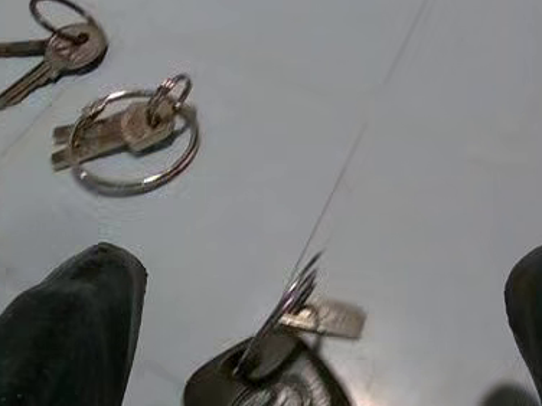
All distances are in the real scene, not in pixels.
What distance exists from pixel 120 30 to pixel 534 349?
7.67 inches

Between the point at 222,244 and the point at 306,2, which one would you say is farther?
the point at 306,2

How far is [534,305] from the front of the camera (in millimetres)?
90

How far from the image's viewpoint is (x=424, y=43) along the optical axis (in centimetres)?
20.9

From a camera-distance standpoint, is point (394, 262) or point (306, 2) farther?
point (306, 2)

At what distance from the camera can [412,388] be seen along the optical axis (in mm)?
133

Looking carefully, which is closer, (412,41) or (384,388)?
(384,388)

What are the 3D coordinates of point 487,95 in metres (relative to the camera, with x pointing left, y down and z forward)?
(-0.070, -0.035, 0.190)

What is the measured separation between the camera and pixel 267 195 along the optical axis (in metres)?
0.172

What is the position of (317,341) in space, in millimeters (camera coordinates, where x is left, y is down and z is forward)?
(-12, 35, 142)

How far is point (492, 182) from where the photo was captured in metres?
0.168

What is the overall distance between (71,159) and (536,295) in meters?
0.144

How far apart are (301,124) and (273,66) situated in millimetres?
31

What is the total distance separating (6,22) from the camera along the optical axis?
0.244m

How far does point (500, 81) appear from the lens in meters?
0.193

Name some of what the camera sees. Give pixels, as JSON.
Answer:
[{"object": "ring keys", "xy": [126, 128]}]

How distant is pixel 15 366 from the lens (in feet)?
0.213

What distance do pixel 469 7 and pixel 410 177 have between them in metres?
0.088
